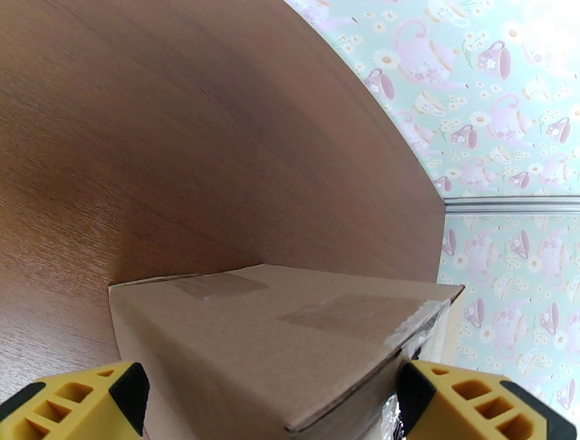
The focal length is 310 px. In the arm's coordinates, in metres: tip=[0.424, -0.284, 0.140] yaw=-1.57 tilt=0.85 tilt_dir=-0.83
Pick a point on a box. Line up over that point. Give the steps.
Box: pixel (264, 352)
Where the gripper would land: (281, 377)
Gap right in the picture: about -0.008 m
Gap up in the picture: about 0.012 m
Picture right, in the arm's axes = (cos(yaw), sin(yaw)) = (cos(-1.57), sin(-1.57)) = (0.001, -1.000)
Picture up, in the arm's axes = (-sin(yaw), cos(yaw)) = (1.000, 0.001)
Move = gap right * picture right + gap up * picture up = -0.008 * (0.001, -1.000) + 0.012 * (1.000, 0.001) = (0.012, 0.008) m
Target = tip + move = (0.424, -0.284) + (0.012, 0.008) = (0.436, -0.276) m
Length of the move = sqrt(0.012^2 + 0.008^2) = 0.014 m
Lined up before the move (within 0.02 m)? 0.014 < 0.02, so yes
